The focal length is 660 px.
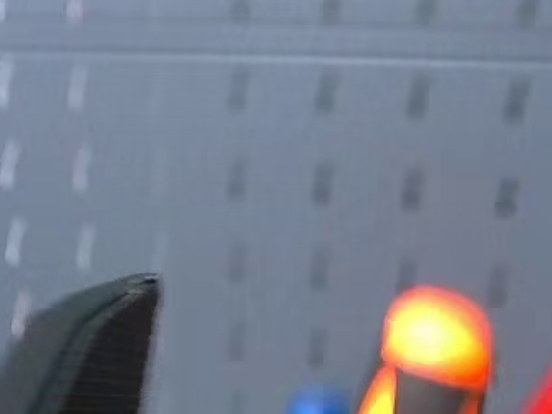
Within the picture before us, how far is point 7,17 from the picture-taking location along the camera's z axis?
0.825ft

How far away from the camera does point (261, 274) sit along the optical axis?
24.8 centimetres

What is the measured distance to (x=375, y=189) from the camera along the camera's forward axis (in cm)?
22.9

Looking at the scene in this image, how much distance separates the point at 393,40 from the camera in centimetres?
21.7

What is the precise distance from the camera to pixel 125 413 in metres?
0.087

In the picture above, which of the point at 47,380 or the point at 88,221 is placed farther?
the point at 88,221

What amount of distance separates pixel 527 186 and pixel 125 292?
0.163 meters

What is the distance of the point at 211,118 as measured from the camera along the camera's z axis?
0.787ft

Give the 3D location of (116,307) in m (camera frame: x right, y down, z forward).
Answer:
(-0.020, 0.013, 0.085)

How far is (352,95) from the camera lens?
0.736ft

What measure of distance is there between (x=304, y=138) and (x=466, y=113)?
5.6 centimetres

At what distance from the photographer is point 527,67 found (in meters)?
0.208

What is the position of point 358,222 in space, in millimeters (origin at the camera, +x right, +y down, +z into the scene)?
(30, 6, 233)

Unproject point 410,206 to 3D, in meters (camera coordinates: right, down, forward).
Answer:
(0.047, 0.000, 0.227)

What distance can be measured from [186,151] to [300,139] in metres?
0.043

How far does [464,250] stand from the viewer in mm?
224

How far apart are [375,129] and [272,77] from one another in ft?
0.132

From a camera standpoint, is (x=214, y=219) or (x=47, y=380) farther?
(x=214, y=219)

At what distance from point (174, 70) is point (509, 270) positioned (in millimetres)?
137

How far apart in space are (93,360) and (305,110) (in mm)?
165

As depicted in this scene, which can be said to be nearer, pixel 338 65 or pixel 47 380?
pixel 47 380
